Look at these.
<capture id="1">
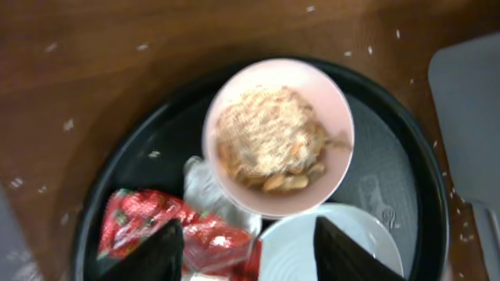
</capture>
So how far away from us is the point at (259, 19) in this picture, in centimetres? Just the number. 23.7
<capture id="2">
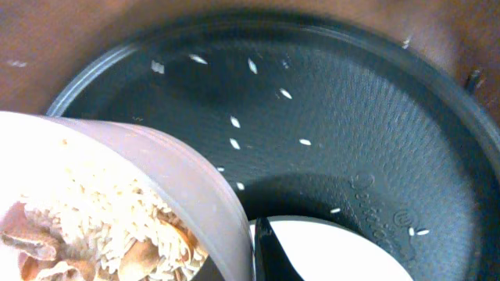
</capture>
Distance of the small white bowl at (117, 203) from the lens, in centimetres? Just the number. 10.4
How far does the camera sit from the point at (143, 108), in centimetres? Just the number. 16.7
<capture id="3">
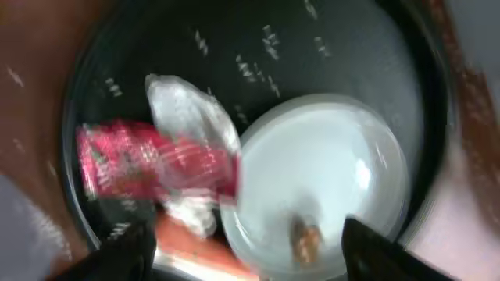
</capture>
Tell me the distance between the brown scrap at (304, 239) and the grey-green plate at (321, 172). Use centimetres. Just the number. 7.0
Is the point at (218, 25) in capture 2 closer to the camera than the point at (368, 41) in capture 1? yes
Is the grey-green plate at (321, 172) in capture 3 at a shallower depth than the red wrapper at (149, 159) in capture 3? no
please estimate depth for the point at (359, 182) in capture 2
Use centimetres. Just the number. 16.6
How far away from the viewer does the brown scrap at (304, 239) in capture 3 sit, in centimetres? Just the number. 25.7
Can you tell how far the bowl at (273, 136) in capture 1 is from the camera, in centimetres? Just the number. 21.3
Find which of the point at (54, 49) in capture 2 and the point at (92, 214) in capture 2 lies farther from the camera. point at (54, 49) in capture 2
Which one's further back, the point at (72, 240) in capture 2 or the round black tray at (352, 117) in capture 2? round black tray at (352, 117) in capture 2
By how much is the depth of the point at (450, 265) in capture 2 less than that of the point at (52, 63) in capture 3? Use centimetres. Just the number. 2.6
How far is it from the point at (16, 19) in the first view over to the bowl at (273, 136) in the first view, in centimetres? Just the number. 21.9
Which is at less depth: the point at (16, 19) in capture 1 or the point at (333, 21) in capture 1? point at (16, 19) in capture 1
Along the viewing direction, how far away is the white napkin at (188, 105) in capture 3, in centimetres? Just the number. 21.5
